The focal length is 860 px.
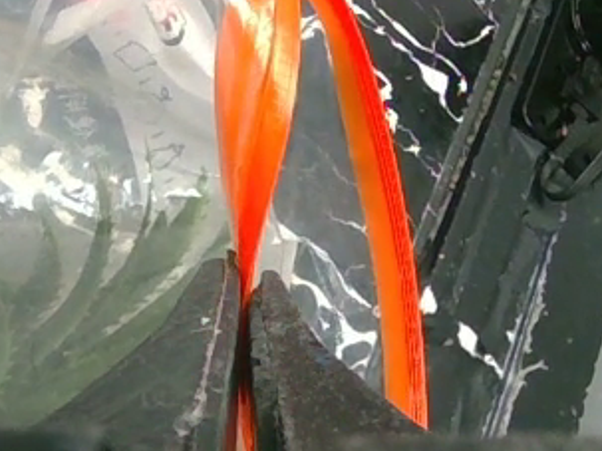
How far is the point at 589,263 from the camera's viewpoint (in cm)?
50.1

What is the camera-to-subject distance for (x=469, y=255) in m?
0.455

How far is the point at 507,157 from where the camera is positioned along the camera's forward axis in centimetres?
48.4

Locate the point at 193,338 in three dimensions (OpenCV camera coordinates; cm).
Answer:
(-1.4, 1.4, 11.0)

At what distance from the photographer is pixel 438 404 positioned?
42.2 centimetres

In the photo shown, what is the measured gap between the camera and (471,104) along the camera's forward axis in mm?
477

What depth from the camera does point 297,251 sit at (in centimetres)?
39.0

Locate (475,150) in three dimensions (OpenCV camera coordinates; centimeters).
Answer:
(9.5, -4.2, 47.2)

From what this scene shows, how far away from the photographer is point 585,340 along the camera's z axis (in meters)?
0.485

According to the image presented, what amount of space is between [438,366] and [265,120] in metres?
0.315

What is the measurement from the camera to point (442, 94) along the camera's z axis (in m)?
0.468

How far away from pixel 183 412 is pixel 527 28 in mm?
473

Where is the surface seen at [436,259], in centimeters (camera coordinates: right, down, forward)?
(6.8, 1.7, 44.2)

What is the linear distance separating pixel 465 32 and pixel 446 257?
13.4 centimetres

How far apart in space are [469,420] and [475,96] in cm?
17.5

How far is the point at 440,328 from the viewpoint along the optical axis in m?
0.433
